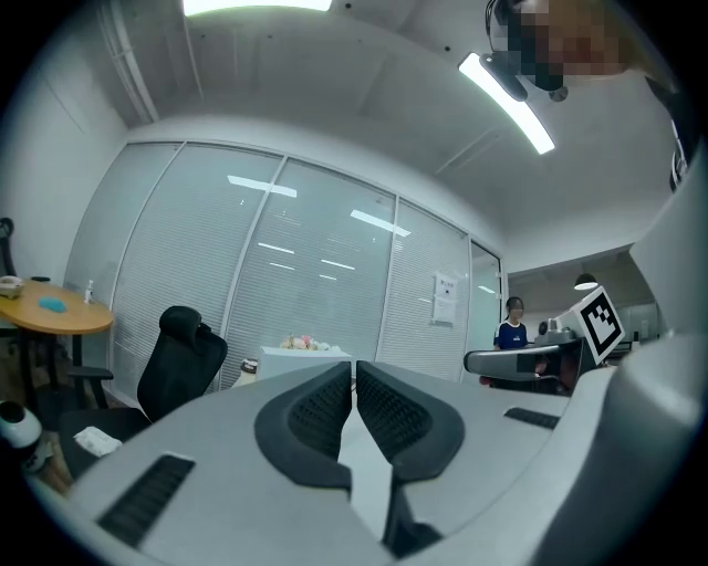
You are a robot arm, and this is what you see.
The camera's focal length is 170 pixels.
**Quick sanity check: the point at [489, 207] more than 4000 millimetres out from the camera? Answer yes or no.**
No

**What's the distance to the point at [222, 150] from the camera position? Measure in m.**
1.053 metres

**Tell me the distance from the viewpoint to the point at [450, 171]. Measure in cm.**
202.6 centimetres

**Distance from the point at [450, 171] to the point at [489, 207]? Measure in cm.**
101.5 centimetres

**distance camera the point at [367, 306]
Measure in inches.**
50.9 inches

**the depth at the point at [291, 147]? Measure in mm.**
1268 millimetres

